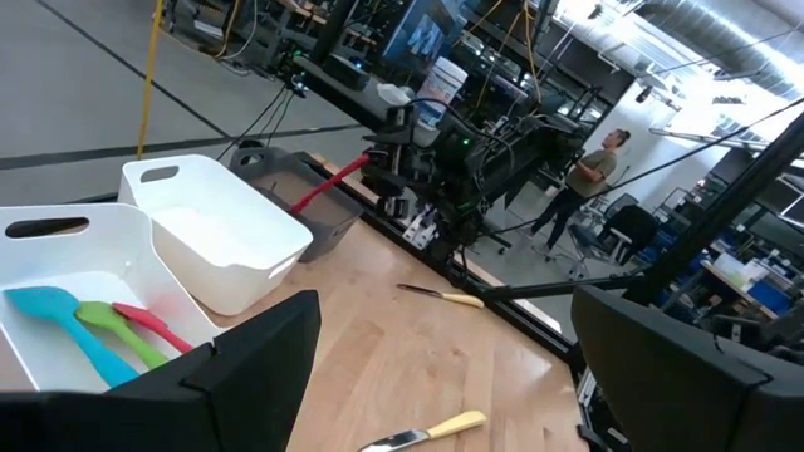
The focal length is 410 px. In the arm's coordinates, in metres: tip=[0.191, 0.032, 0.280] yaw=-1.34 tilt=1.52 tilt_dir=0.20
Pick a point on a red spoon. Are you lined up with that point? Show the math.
Red spoon: at (138, 314)
Spot straight below the gripper: below the picture
Offset right in the picture ≈ -0.126 m
Offset up in the picture ≈ 0.193 m
Picture right, in the arm's axes = (cos(yaw), sin(yaw)) = (cos(-1.34), sin(-1.34)) = (0.229, -0.973)
Picture up, in the arm's axes = (-sin(yaw), cos(yaw)) = (0.973, 0.229)
Move = offset right * picture right + offset up * picture up = -0.126 * (0.229, -0.973) + 0.193 * (0.973, 0.229) = (0.159, 0.167) m
Target = tip + move = (0.191, 0.032) + (0.159, 0.167) = (0.350, 0.199) m
Length of the move = sqrt(0.159^2 + 0.167^2) = 0.231 m
Lined up (within 0.02 m)? 0.231 >= 0.02, so no
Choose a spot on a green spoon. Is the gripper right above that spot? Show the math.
Green spoon: at (96, 313)
Spot straight below the gripper: below the picture
Offset right in the picture ≈ -0.154 m
Offset up in the picture ≈ 0.183 m
Picture right, in the arm's axes = (cos(yaw), sin(yaw)) = (cos(-1.34), sin(-1.34)) = (0.229, -0.973)
Picture up, in the arm's axes = (-sin(yaw), cos(yaw)) = (0.973, 0.229)
Move = offset right * picture right + offset up * picture up = -0.154 * (0.229, -0.973) + 0.183 * (0.973, 0.229) = (0.143, 0.192) m
Target = tip + move = (0.191, 0.032) + (0.143, 0.192) = (0.334, 0.224) m
Length of the move = sqrt(0.143^2 + 0.192^2) = 0.239 m
Lined up (within 0.02 m)? 0.239 >= 0.02, so no
